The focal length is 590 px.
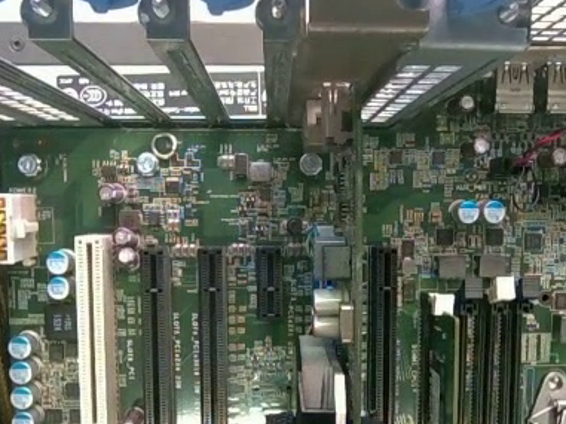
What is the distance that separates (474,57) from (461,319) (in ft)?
0.410

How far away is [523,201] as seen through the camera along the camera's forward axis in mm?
214

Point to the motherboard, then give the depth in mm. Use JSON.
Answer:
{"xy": [226, 185], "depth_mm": 213}

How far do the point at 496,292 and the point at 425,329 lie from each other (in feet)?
0.102

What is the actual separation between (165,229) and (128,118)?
41 millimetres

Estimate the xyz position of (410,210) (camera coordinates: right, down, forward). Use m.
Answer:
(0.047, 0.000, 0.214)

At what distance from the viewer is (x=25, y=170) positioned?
0.691ft

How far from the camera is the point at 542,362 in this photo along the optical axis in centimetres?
21.4

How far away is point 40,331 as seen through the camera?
0.208 meters

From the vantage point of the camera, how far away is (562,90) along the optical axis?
0.199m

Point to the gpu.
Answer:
(320,393)

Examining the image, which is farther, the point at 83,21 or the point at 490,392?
the point at 490,392

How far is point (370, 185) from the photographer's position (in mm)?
214

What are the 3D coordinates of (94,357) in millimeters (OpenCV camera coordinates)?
(-65, 51, 201)

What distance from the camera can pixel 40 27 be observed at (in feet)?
0.343

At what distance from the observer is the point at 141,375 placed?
0.210 m

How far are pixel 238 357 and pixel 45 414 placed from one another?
7.3cm

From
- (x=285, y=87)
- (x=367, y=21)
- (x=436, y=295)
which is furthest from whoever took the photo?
(x=436, y=295)

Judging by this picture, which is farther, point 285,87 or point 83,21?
point 285,87
